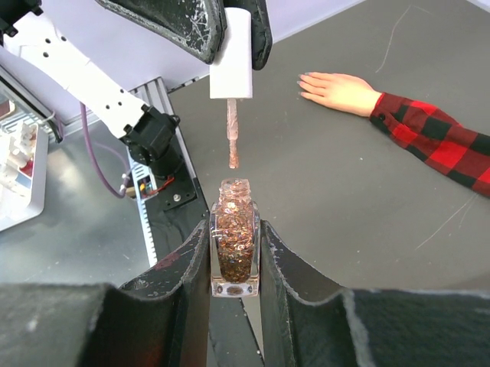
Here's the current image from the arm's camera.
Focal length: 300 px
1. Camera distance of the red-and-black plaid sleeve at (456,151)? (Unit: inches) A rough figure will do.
About 18 in.
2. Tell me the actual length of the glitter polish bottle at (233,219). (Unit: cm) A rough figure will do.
I'd guess 5 cm.
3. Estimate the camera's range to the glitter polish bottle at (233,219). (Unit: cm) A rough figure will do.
Its depth is about 12 cm.
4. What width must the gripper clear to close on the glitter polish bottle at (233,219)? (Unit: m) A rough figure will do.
That'd be about 0.02 m.
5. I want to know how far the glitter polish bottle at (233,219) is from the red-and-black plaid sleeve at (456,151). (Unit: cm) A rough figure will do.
Just about 49 cm.
